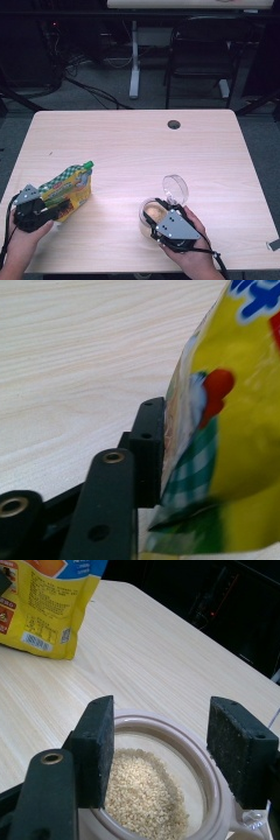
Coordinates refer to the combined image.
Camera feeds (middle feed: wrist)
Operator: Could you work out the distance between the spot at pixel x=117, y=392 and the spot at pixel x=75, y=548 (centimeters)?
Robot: 15.8
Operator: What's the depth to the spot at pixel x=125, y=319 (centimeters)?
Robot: 25.6
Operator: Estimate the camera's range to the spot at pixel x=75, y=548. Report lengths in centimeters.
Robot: 4.9
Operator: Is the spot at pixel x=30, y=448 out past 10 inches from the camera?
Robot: No
